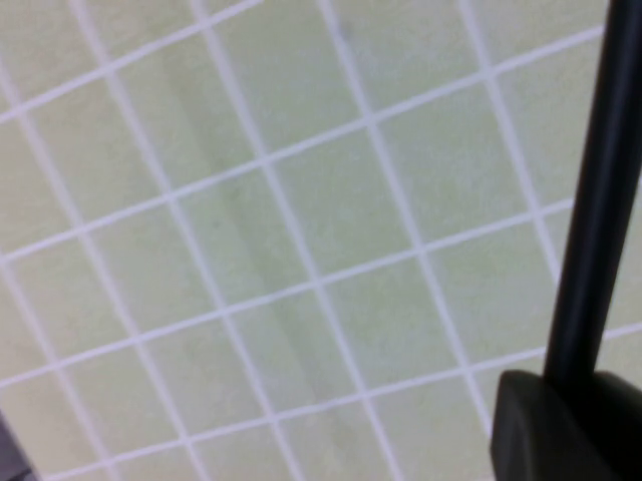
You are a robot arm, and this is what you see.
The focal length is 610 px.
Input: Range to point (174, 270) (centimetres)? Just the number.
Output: 23.5
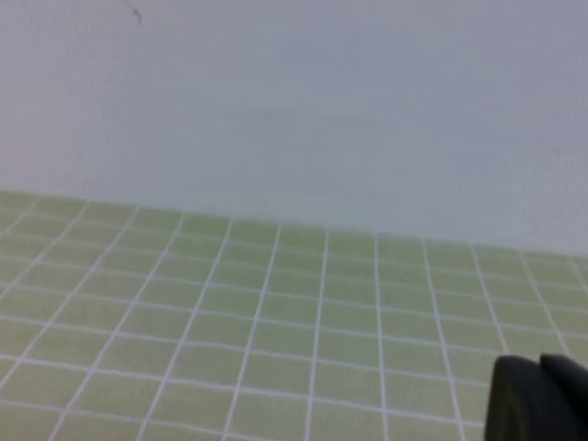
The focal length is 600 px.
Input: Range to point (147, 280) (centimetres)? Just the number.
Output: 51.7
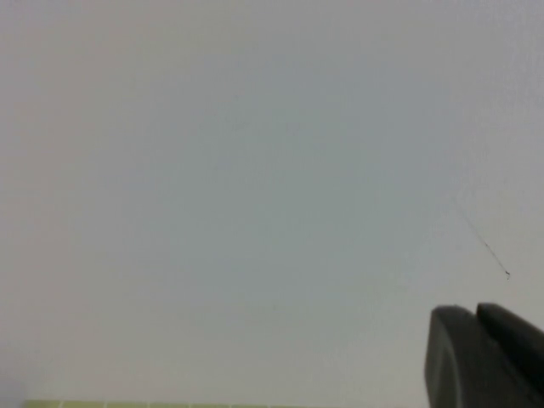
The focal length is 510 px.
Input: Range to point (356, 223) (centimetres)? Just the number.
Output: 51.6
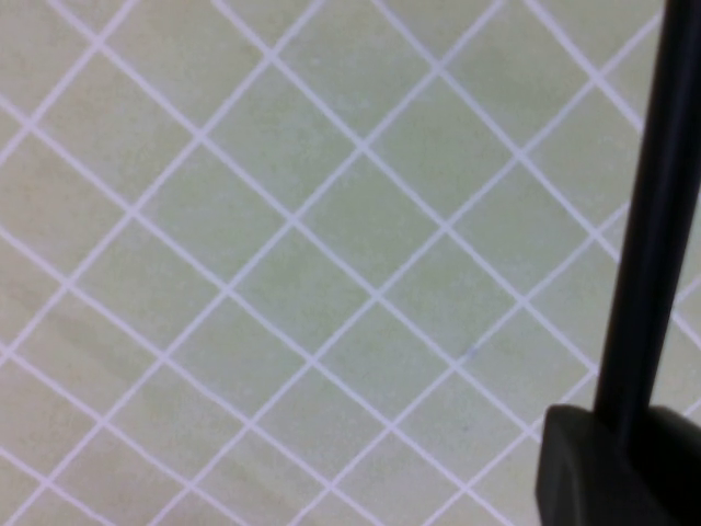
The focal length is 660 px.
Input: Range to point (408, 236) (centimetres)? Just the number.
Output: 27.3
